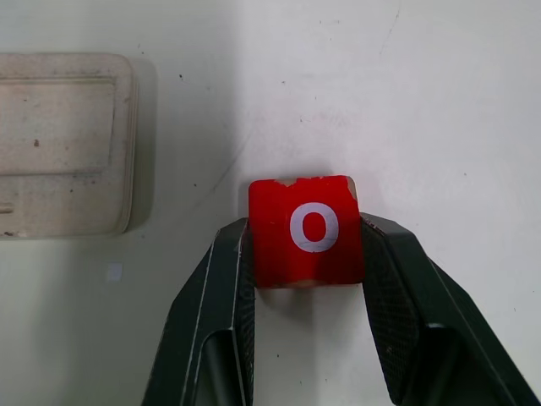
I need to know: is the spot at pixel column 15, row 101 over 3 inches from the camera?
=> yes
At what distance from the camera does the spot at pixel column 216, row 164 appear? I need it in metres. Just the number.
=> 0.121
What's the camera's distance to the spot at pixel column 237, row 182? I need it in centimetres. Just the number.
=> 12.0
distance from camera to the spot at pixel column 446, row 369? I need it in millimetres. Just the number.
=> 61
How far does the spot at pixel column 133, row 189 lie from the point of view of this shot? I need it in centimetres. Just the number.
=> 11.4
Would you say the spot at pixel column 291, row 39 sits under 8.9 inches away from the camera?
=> yes
